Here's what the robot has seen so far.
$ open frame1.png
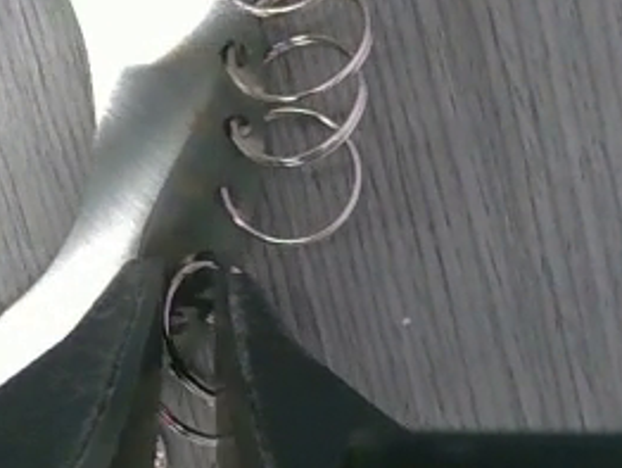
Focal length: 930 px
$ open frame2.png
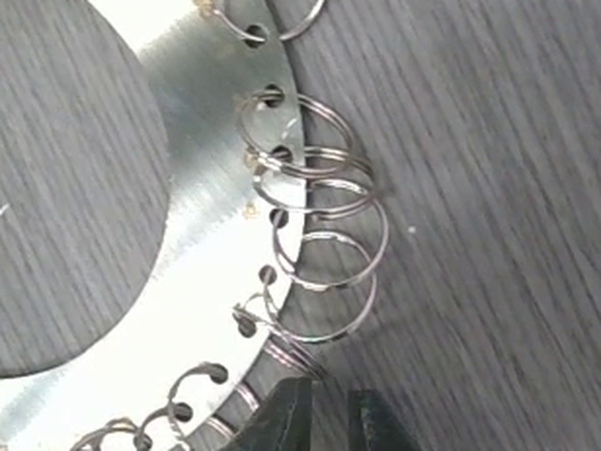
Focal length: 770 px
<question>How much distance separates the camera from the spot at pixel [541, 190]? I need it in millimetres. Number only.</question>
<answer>144</answer>
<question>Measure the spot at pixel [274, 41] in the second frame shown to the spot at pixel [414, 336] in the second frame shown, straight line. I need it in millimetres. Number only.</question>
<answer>63</answer>
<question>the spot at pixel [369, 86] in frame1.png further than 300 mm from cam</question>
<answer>No</answer>
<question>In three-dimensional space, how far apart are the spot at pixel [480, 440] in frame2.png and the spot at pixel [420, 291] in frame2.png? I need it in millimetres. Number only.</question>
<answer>32</answer>
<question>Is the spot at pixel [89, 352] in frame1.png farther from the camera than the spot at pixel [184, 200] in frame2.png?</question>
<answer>No</answer>
